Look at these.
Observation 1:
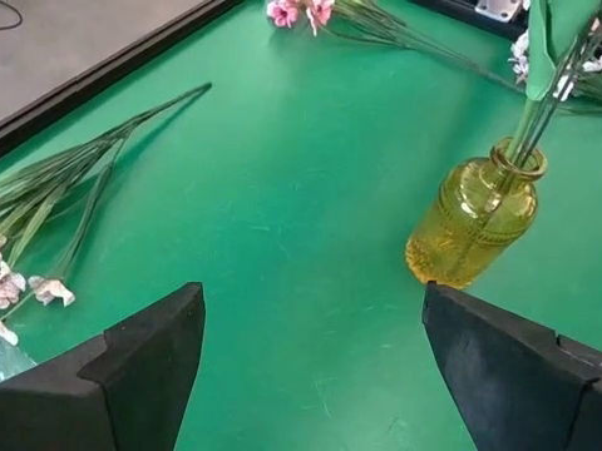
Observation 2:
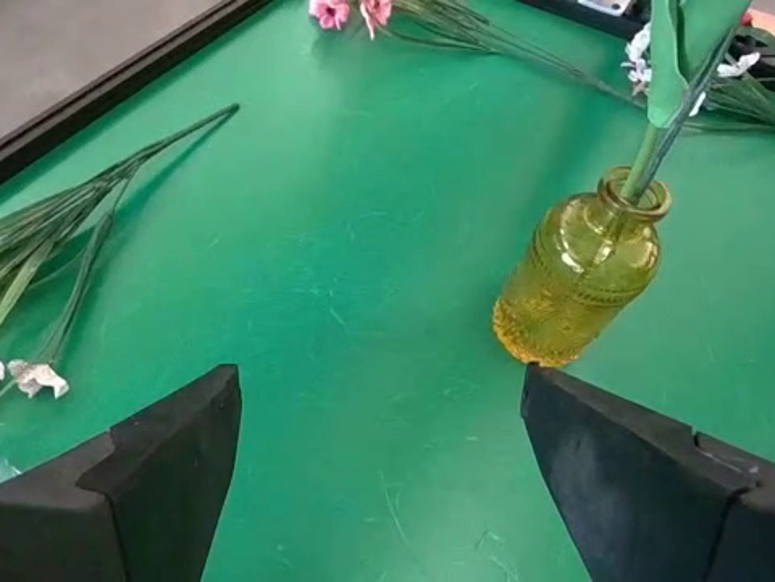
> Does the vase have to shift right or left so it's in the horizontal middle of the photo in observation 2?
left
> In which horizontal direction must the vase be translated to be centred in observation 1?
left
